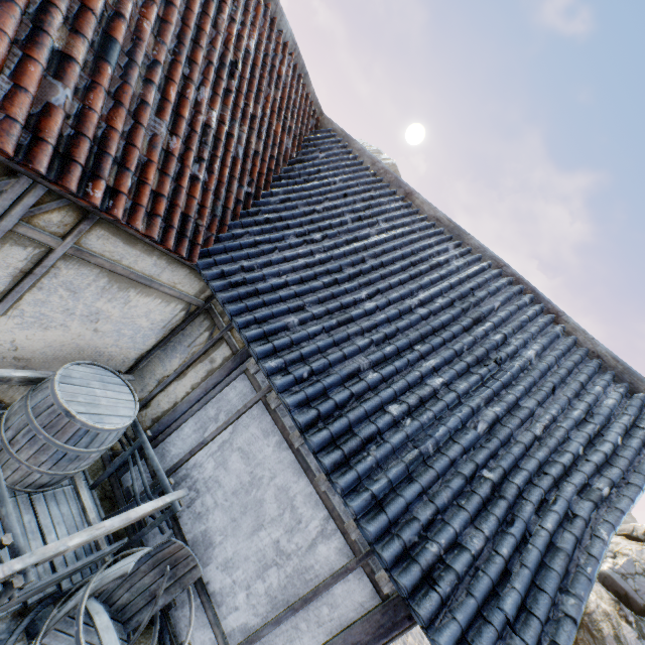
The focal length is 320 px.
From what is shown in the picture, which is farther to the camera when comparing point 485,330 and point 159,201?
point 485,330

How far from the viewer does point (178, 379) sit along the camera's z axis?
4391 mm

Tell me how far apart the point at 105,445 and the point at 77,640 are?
5.21 feet

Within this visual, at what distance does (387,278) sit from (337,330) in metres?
1.19

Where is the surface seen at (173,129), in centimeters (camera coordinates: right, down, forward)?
(-147, -190, 318)

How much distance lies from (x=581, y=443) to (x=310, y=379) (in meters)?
2.84

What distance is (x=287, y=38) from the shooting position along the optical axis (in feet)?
16.9

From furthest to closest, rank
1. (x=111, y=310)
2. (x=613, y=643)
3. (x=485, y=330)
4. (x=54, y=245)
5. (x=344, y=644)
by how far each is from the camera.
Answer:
(x=613, y=643)
(x=485, y=330)
(x=111, y=310)
(x=344, y=644)
(x=54, y=245)

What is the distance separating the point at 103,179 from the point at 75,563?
11.5 ft

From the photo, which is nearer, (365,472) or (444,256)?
(365,472)

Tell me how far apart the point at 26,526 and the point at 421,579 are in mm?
3758

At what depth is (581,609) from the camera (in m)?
2.38

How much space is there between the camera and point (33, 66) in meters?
2.06

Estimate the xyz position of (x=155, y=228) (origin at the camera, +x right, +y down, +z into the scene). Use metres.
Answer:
(-1.55, -0.88, 3.00)

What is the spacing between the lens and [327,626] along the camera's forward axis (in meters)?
3.14

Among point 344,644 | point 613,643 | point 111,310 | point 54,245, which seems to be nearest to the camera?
point 54,245

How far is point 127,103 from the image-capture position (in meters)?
2.67

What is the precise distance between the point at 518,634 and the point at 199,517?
3.25 m

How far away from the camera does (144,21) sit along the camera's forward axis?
2797 mm

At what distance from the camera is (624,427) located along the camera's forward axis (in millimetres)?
3523

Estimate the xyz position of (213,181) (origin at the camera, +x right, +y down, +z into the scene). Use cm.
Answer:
(-125, -161, 370)

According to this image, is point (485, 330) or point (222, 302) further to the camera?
point (485, 330)

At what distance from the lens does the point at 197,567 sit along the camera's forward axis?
3.25m
